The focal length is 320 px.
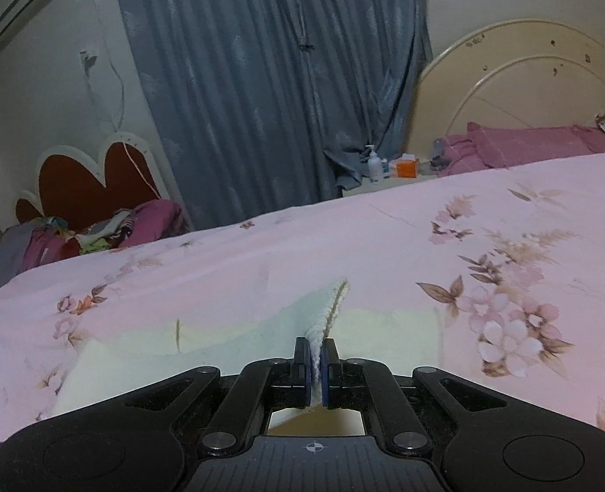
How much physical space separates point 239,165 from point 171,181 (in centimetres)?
41.0

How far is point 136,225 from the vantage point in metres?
1.491

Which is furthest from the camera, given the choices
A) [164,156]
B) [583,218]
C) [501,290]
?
[164,156]

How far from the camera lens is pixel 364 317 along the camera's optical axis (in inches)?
11.69

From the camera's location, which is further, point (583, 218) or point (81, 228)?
point (81, 228)

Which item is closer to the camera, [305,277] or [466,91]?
[305,277]

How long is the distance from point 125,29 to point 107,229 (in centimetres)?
104.5

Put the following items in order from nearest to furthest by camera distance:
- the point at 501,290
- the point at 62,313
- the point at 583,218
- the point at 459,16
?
the point at 501,290, the point at 583,218, the point at 62,313, the point at 459,16

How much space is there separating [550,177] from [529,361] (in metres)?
0.371

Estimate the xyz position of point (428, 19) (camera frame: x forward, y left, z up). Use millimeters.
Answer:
(1129, -554, 1045)

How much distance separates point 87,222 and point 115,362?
5.875 ft

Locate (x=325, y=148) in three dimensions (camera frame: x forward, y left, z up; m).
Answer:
(1.447, -0.102, 0.451)

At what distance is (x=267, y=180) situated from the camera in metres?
1.572

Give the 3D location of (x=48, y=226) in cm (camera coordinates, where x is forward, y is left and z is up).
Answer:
(151.2, 153.4, 14.9)

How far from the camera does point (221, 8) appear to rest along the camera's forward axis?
44.37 inches

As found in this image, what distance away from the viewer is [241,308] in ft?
1.168

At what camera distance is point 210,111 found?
1.388 metres

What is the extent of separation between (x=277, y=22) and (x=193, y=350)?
4.449ft

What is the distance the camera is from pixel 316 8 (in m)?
1.128

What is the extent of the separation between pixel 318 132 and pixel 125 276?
1144mm

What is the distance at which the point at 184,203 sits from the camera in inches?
65.06

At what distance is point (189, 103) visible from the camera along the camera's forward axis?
1360 mm
